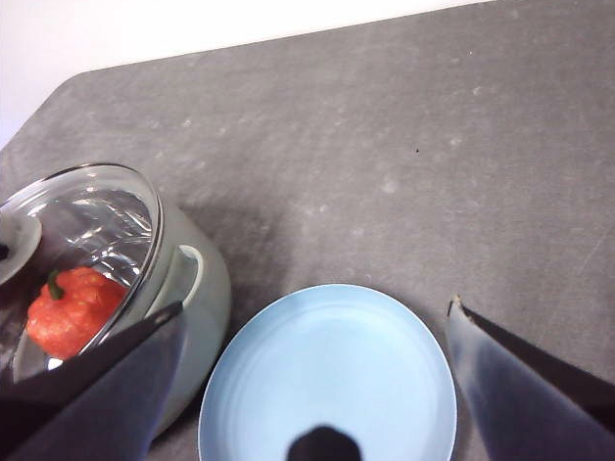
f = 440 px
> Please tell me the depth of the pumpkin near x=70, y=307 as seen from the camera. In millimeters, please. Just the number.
364
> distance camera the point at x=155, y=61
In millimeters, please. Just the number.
844
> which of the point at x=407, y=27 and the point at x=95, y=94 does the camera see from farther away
point at x=95, y=94
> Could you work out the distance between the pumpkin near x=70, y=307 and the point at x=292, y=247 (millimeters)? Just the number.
205
